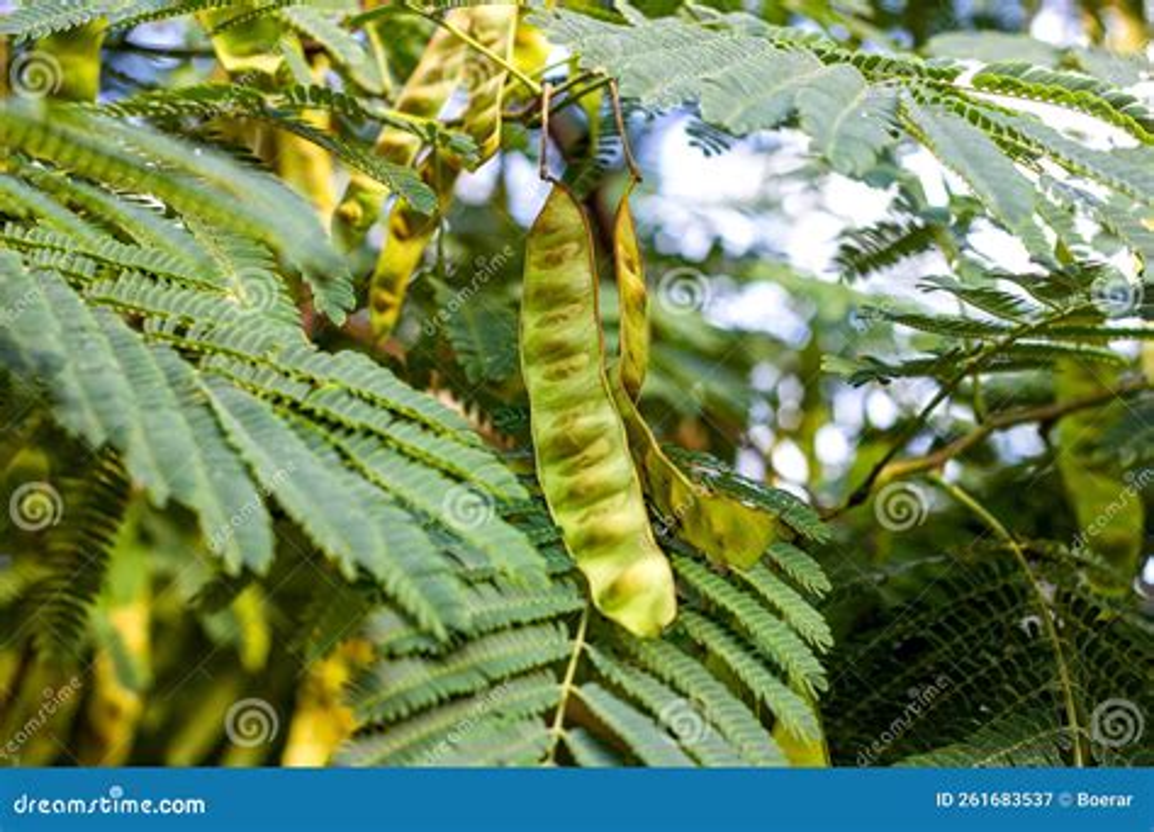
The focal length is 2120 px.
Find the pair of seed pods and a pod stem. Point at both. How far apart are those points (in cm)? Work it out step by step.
Pair of seed pods: pixel (609, 426), depth ≈ 61.5 cm
Pod stem: pixel (622, 130), depth ≈ 63.7 cm
Gap across the image ≈ 8.9 cm
Depth gap = 63.7 − 61.5 = 2.2 cm
Distance = √(gap across the image² + depth gap²) = √(8.9² + 2.2²) = 9.2 cm
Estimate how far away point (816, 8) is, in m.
0.846
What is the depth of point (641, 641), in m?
0.597
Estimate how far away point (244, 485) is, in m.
0.487
